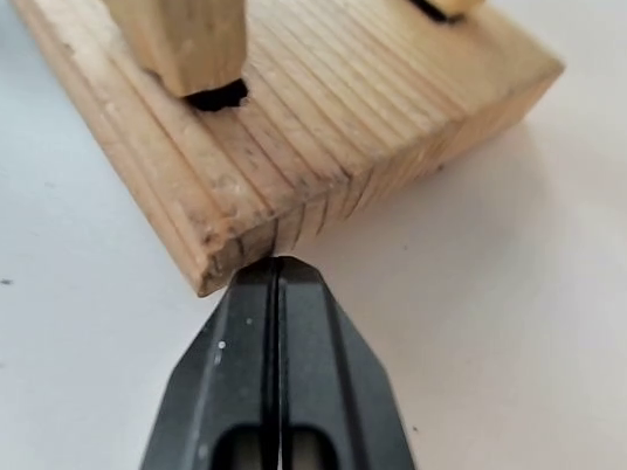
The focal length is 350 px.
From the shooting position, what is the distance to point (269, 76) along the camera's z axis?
4.01 inches

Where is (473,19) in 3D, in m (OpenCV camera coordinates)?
(0.056, -0.077, 0.134)

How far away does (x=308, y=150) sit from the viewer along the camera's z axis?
0.301 feet

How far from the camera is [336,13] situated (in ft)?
0.400

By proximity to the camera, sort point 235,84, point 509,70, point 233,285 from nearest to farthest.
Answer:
point 233,285, point 235,84, point 509,70

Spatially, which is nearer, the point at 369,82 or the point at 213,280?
the point at 213,280

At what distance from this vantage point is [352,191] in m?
0.096

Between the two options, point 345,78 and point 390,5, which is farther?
point 390,5

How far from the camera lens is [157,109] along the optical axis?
0.089m

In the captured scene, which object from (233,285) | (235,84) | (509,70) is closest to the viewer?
(233,285)

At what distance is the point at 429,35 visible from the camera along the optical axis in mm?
124

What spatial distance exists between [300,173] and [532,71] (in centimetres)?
9.6

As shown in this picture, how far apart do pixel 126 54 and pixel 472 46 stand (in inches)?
4.30

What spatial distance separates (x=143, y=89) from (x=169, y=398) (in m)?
0.076

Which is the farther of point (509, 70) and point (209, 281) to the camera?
point (509, 70)

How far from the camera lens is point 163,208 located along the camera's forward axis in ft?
0.270

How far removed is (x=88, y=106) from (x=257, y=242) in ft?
0.215

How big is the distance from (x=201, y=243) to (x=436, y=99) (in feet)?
0.266

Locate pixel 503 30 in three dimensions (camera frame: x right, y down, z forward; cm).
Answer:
(6.8, -7.3, 13.5)

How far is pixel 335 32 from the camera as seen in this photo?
0.117m

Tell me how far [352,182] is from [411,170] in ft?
0.112

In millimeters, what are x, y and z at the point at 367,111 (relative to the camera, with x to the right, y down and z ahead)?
(15, -34, 102)

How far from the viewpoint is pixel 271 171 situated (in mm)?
87
